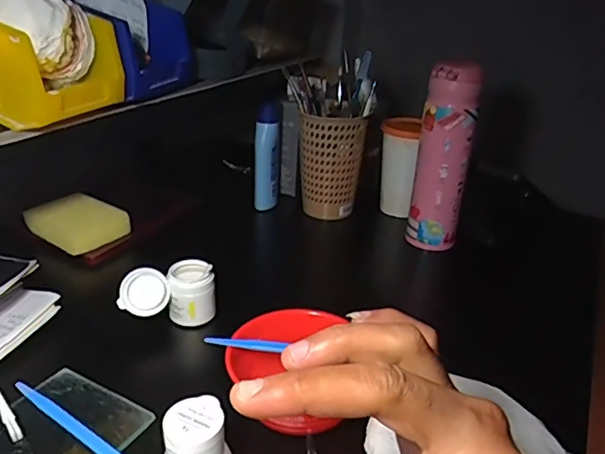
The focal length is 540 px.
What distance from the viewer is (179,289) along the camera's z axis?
1.631 ft

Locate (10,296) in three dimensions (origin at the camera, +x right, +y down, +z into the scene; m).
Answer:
(-0.276, 0.066, 0.507)

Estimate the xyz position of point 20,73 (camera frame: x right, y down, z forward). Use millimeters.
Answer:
(-220, -120, 419)

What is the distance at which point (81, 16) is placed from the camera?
467 mm

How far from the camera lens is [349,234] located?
0.763m

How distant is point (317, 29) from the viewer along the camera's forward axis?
1.017m

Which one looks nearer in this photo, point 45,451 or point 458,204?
point 45,451

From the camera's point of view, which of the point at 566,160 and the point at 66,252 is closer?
the point at 66,252

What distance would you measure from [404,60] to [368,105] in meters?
0.548

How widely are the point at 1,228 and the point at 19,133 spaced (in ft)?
0.721

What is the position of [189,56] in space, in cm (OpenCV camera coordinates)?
(-12.2, -18.3, 57.6)

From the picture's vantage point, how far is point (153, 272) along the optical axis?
1.625 feet

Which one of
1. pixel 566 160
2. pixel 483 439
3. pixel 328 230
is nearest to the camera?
pixel 483 439

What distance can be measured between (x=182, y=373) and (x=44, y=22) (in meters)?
0.328

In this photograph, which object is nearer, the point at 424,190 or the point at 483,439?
the point at 483,439

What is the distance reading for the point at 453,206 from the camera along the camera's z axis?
636 mm

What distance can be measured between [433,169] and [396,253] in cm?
16.4

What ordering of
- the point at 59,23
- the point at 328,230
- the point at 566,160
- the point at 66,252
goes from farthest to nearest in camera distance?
the point at 566,160 > the point at 328,230 > the point at 66,252 > the point at 59,23

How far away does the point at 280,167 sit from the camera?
0.773 m

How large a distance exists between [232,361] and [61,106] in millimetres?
252

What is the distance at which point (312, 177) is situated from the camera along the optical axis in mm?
708

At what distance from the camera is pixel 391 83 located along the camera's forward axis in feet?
4.300

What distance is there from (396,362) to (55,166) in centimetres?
57.5
